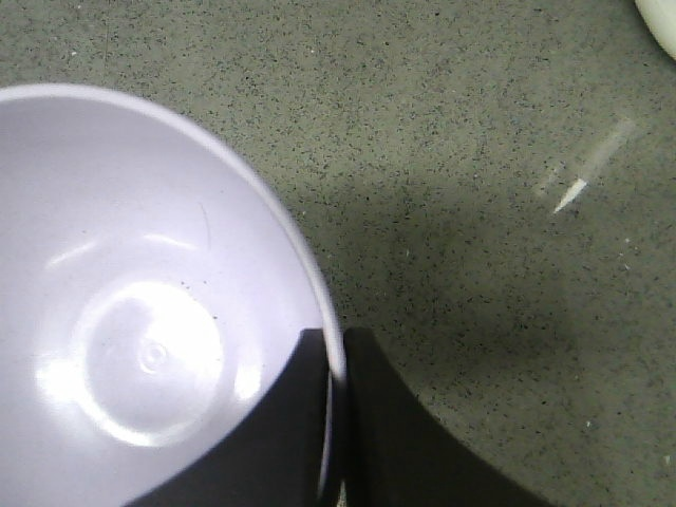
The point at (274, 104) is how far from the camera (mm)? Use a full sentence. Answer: The point at (274, 104) has a depth from the camera of 399 mm.
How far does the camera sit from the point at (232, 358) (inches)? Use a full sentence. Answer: The depth of the point at (232, 358) is 5.9 in.
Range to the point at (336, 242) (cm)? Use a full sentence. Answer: The point at (336, 242) has a depth from the camera of 35.9 cm.
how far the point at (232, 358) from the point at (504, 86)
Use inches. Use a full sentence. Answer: The distance separating the point at (232, 358) and the point at (504, 86) is roughly 12.8 in.
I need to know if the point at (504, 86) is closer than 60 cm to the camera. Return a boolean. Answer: true
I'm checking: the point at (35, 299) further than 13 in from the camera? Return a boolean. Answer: false
